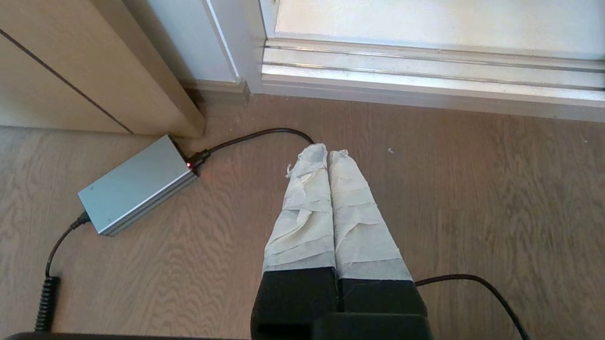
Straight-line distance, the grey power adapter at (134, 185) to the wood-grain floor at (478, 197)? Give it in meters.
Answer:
My estimate is 0.689 m.
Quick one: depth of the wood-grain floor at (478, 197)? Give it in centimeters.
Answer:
Roughly 69.7 cm.
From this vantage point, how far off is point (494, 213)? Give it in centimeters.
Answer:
The depth is 68.6 cm.
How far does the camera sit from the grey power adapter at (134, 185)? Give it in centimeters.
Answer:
It's roughly 65.6 cm from the lens.
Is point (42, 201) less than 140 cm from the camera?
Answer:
yes
